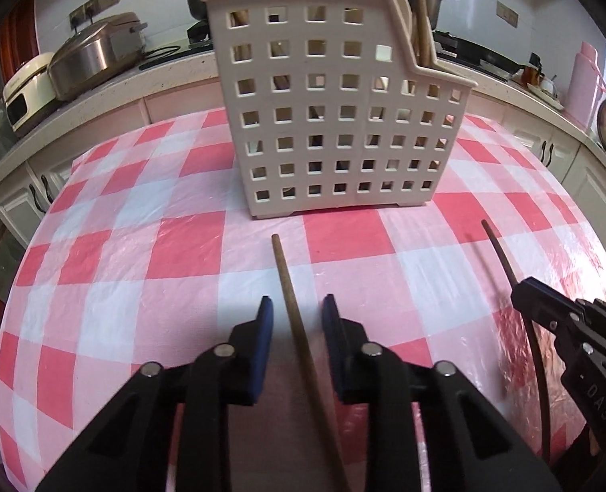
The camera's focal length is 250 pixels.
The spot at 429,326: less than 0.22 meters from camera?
Yes
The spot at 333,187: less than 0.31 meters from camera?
Yes
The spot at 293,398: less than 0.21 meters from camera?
Yes
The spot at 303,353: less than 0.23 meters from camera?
Yes
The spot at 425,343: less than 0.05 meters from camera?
No
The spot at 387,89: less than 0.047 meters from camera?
No
